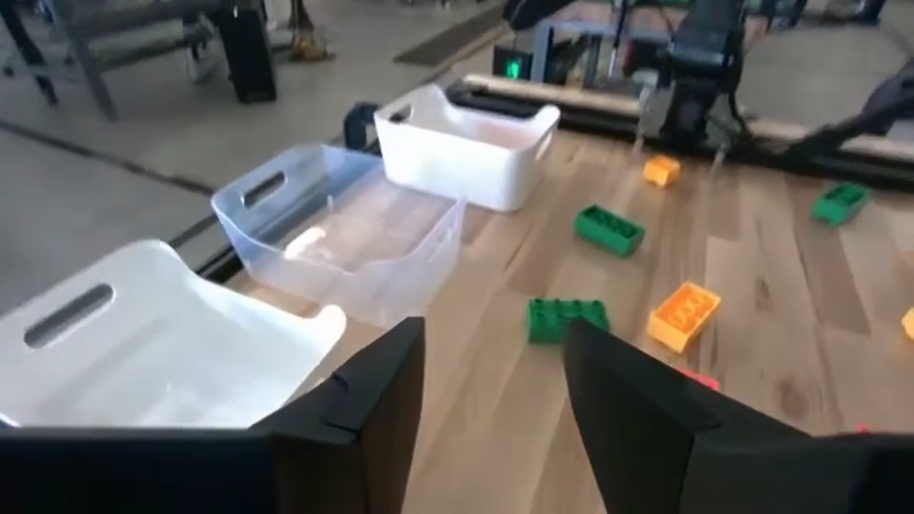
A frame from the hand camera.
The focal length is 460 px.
how wide the orange block seen at x=680, y=316 is? Use a full sentence.
The orange block seen at x=680, y=316 measures 0.035m across.
Between the green block seen at x=601, y=227 and the green brick seen at x=550, y=313, which is nearer the lens? Use a full sentence.
Of the green brick seen at x=550, y=313 and the green block seen at x=601, y=227, the lower depth value goes to the green brick.
